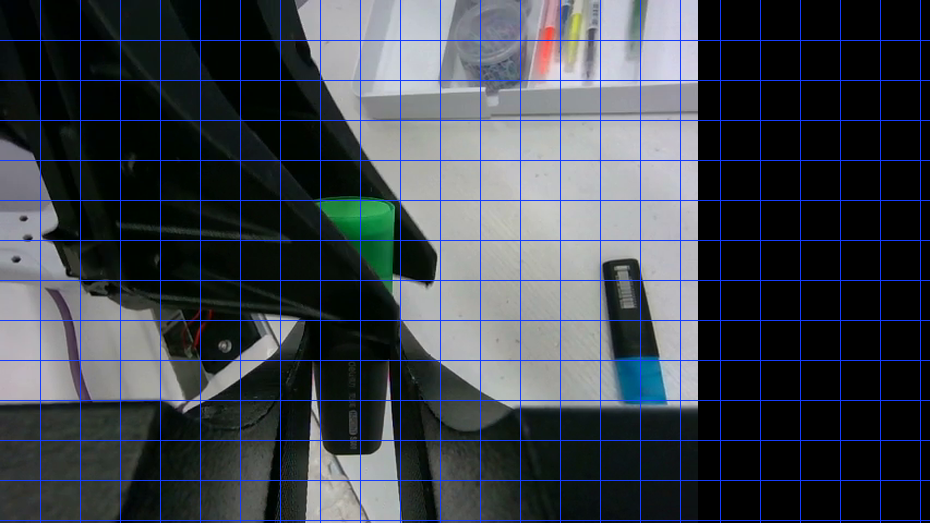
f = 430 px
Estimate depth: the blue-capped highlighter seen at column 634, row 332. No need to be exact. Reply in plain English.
Approximately 302mm.
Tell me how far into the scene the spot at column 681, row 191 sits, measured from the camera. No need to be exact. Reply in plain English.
The depth is 326mm.
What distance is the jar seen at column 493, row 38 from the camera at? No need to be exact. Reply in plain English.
About 363mm from the camera.
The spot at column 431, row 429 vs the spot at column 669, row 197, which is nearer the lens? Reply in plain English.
The spot at column 431, row 429 is closer to the camera.
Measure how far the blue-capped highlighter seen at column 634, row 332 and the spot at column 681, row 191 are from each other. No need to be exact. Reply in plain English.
120mm or so.
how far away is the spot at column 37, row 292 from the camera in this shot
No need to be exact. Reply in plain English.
It's 604mm away.
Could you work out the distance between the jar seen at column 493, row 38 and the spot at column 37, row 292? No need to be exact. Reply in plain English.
It comes to 662mm.
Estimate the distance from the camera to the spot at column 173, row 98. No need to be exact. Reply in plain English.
Depth: 90mm.
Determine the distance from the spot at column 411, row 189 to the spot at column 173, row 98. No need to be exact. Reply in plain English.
It's about 342mm.
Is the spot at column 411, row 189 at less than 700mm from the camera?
yes
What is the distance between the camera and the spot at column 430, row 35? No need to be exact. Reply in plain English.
450mm, roughly.
